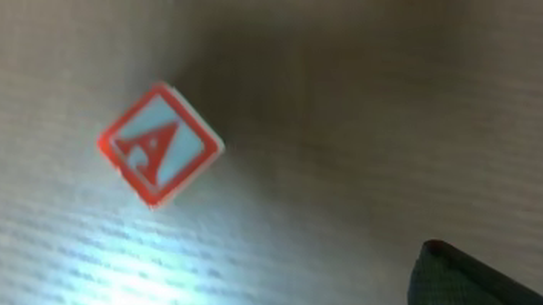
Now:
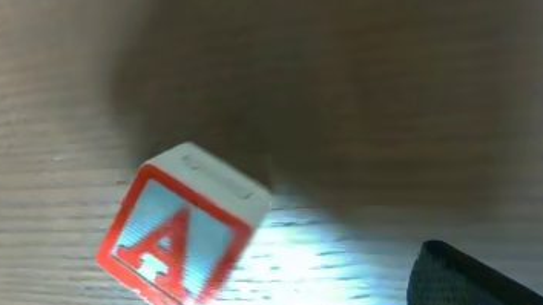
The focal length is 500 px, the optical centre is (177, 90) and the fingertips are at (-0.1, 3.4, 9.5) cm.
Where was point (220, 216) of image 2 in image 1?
[199, 133]
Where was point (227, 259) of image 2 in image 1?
[193, 166]
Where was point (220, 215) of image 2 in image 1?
[200, 132]
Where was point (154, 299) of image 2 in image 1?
[132, 181]
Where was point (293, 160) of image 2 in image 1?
[245, 127]
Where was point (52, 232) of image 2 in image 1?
[42, 130]
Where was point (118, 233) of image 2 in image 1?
[120, 127]
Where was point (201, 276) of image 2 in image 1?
[170, 173]
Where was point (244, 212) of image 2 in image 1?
[215, 137]
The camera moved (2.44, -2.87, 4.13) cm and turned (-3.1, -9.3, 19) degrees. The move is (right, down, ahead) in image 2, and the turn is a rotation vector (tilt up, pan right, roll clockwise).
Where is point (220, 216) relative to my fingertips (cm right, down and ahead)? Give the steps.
In image 1: (199, 133)
Lens distortion: small
Without the rotation = (199, 133) rotated by (3.1, 9.3, -19) degrees = (289, 84)
Shift in y = 84 - 216 = -132 px
Pixels from centre = 84 - 90 = -6 px
Depth = (focal length * move down - pixels from centre * move ahead) / shift = (500 * (-2.87) - (-6) * 4.13) / (-132) = (-1435 - (-24.78)) / (-132) = -1410.22 / (-132) = 10.7 cm
Right of the camera = (x - centre x) * depth / focal length = (220 - 177) * 10.7 / 500 = 0.9 cm
Down from the camera = (y - centre y) * depth / focal length = (216 - 90) * 10.7 / 500 = 2.7 cm
Offset = (right, down, depth) - fingertips = (0.9, 2.7, 10.7) - (-0.1, 3.4, 9.5) = (1.0, -0.7, 1.2) cm
Between the fingers? maybe
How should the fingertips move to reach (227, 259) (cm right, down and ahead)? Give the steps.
In image 1: (193, 166)
Lens distortion: small
Without the rotation = (193, 166) rotated by (3.1, 9.3, -19) degrees = (294, 117)
Shift in y = 117 - 259 = -142 px
Pixels from centre = 117 - 90 = 27 px
Depth = (focal length * move down - pixels from centre * move ahead) / shift = (500 * (-2.87) - 27 * 4.13) / (-142) = (-1435 - 111.51) / (-142) = -1546.51 / (-142) = 10.9 cm
Right of the camera = (x - centre x) * depth / focal length = (227 - 177) * 10.9 / 500 = 1.1 cm
Down from the camera = (y - centre y) * depth / focal length = (259 - 90) * 10.9 / 500 = 3.7 cm
Offset = (right, down, depth) - fingertips = (1.1, 3.7, 10.9) - (-0.1, 3.4, 9.5) = (1.2, 0.3, 1.4) cm
Between the fingers? maybe
